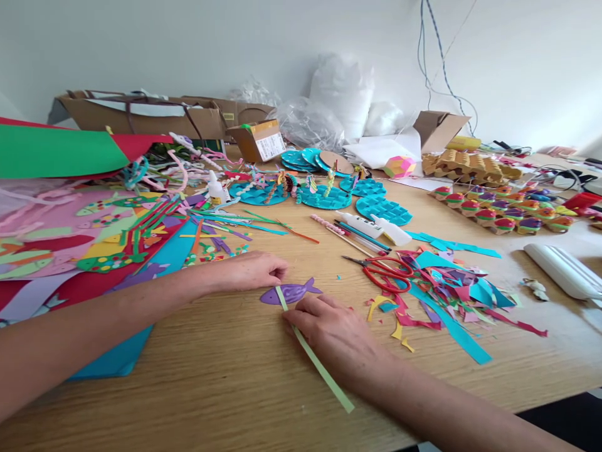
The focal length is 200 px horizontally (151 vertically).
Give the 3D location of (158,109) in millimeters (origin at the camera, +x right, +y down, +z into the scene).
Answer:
(-335, -365, 469)

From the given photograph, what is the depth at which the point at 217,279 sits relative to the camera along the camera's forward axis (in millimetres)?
199

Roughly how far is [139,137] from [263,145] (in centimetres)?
29.8

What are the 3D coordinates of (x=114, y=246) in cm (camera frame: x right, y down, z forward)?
(-29.5, 4.2, 31.8)

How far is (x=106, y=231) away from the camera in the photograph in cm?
33.9

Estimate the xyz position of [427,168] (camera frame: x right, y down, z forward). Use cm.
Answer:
(46.9, -28.3, 71.2)

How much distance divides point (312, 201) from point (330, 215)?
0.071 meters

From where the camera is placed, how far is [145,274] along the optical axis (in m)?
0.282

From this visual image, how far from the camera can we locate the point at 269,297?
275mm

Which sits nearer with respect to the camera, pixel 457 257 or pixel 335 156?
pixel 457 257

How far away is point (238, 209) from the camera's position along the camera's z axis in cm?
43.5

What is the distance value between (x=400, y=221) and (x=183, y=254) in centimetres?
44.6

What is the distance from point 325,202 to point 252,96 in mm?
695

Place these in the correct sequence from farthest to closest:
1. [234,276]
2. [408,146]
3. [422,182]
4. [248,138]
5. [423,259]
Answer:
[408,146] → [422,182] → [248,138] → [423,259] → [234,276]

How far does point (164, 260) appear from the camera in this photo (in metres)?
0.307

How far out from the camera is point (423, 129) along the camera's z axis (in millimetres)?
867

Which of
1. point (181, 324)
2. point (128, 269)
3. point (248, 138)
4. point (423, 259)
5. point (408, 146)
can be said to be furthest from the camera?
point (408, 146)

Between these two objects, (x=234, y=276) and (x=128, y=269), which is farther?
(x=128, y=269)

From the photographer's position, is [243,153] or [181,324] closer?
[181,324]

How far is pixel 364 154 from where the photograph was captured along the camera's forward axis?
28.09 inches

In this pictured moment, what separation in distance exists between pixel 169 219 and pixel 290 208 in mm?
240

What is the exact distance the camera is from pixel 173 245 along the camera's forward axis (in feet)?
1.091

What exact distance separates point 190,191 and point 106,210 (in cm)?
15.8
